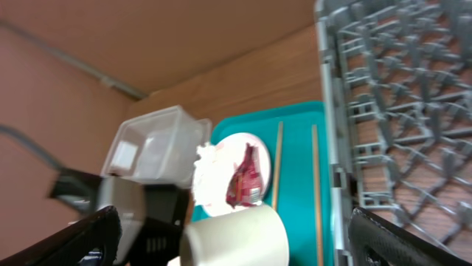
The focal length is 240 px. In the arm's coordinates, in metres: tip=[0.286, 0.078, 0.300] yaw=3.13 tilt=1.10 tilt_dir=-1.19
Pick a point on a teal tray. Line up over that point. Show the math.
Teal tray: pixel (299, 148)
Going straight down, the gripper lands at: (376, 258)
Offset right in the picture ≈ -0.080 m
Offset up in the picture ≈ 0.184 m
Picture right, in the arm's axes = (cos(yaw), sin(yaw)) = (cos(3.13), sin(3.13)) = (-1.000, 0.012)
Picture up, in the arm's axes = (-sin(yaw), cos(yaw)) = (-0.012, -1.000)
Move = offset right × picture right + offset up × picture up = -0.080 × (-1.000, 0.012) + 0.184 × (-0.012, -1.000) = (0.078, -0.185) m
Goal = tip + move = (0.286, 0.078) + (0.078, -0.185) = (0.364, -0.107) m
Length of the move = √(0.078² + (-0.185)²) = 0.201 m
Lined up to begin with (within 0.02 m)? 0.201 ≥ 0.02, so no
